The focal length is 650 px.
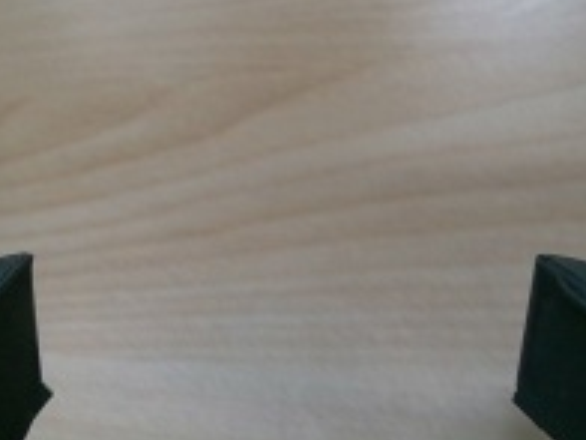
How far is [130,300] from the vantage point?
0.156 metres

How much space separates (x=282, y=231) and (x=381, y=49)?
0.208 ft

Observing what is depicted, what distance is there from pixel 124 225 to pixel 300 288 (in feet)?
0.173

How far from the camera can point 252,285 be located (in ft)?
0.498

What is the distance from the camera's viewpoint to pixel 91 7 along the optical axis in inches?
8.96

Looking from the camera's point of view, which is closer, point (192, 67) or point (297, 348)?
point (297, 348)

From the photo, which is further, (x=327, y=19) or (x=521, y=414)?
(x=327, y=19)

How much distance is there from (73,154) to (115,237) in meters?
0.037

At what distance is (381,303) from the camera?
143mm

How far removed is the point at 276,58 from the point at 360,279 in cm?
7.9

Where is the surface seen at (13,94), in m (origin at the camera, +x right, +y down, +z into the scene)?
(-0.094, -0.042, 0.211)

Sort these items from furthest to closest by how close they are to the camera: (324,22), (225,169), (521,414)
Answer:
(324,22), (225,169), (521,414)

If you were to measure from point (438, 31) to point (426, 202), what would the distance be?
57mm

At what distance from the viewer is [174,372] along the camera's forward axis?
5.63 inches

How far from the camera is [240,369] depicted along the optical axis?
0.462 feet

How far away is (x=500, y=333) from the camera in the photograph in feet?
0.443

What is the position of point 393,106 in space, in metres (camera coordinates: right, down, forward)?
(0.025, -0.029, 0.174)

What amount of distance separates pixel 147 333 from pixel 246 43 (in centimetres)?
9.7

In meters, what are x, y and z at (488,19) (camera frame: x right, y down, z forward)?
(0.052, -0.054, 0.184)

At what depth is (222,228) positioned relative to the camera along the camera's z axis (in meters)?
0.163

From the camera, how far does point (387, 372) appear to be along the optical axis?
135 millimetres

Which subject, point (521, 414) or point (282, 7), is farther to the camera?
point (282, 7)

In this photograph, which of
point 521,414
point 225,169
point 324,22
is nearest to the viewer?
point 521,414
